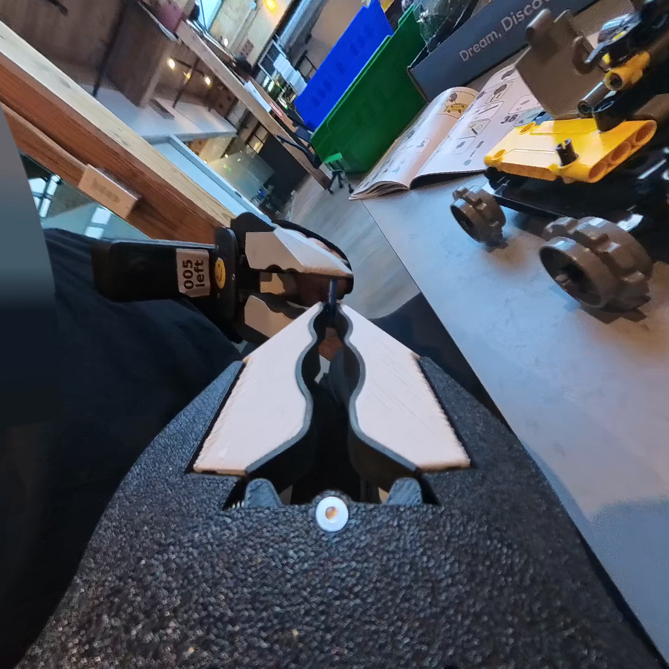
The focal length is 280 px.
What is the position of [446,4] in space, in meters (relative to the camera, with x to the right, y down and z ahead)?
(0.135, -0.398, 0.338)

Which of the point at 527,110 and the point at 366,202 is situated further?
the point at 366,202

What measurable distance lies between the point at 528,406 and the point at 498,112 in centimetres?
27.1

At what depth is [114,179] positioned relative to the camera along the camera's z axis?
730mm

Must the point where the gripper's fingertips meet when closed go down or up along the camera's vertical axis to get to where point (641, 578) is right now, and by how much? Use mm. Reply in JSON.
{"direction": "down", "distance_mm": 76}

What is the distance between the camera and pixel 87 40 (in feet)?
10.888

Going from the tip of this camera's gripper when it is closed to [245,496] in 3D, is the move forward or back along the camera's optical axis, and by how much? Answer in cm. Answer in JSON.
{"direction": "back", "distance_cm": 9.4}

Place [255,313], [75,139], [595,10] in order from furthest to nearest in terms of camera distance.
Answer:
[75,139]
[595,10]
[255,313]

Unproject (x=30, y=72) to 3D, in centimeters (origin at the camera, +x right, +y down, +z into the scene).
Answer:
(-69.2, -59.5, 63.9)

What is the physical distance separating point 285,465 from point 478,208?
0.160 m

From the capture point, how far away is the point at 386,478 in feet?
0.229

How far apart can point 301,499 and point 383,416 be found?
0.184 metres

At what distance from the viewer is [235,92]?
13.908 ft

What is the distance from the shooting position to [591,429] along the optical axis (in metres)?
0.094

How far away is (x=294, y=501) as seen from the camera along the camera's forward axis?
0.710ft

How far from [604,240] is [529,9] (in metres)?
0.354

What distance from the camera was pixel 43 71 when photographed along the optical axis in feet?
2.245

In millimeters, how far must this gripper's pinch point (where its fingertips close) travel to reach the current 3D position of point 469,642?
129

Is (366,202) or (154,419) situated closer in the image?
(154,419)

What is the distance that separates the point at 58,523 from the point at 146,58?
5684mm

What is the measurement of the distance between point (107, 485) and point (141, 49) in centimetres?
568.6

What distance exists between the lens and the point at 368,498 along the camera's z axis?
0.242 m

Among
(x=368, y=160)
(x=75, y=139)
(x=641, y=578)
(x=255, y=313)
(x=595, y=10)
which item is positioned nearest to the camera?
(x=641, y=578)

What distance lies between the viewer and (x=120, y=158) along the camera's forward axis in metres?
0.731

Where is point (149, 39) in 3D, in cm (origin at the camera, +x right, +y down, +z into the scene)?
(-238.1, -379.6, 360.9)

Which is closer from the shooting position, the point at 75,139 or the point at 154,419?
the point at 154,419

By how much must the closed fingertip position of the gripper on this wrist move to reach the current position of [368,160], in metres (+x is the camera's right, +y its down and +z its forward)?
(0.060, -0.294, 0.345)
